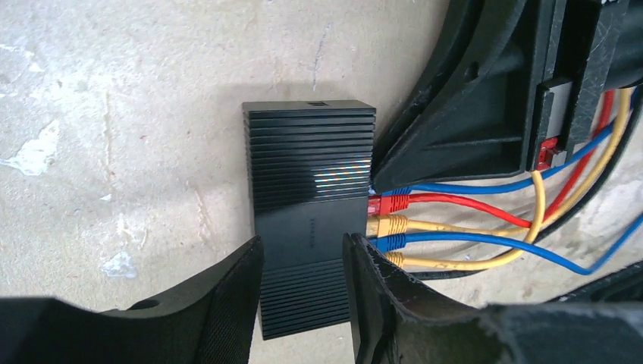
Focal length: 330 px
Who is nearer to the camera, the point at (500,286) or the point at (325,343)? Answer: the point at (325,343)
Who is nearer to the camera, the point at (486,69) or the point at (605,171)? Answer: the point at (486,69)
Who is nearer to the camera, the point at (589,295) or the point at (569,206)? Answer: the point at (569,206)
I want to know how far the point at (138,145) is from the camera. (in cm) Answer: 16.4 centimeters
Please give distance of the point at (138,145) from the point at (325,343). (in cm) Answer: 19.6 centimeters
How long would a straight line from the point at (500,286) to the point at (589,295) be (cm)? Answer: 14.8 centimeters
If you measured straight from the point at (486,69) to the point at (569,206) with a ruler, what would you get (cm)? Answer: 20.3 centimeters
